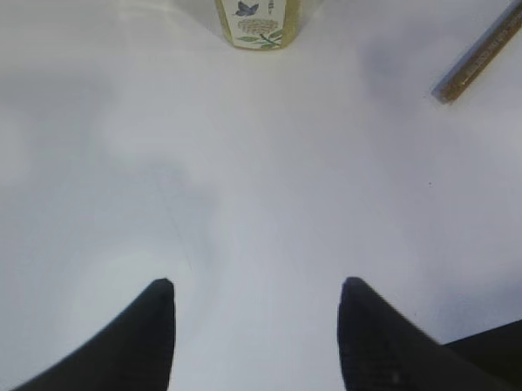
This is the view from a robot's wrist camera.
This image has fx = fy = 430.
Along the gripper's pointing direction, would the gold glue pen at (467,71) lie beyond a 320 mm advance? no
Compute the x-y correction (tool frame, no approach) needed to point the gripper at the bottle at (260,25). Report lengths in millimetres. right: 5 mm, up: 75 mm
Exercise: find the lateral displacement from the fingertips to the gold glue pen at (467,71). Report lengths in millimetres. right: 166 mm
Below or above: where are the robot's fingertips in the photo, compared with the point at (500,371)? above
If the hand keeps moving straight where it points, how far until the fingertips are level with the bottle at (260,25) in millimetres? around 224 mm
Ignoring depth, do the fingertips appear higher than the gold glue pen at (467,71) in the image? no
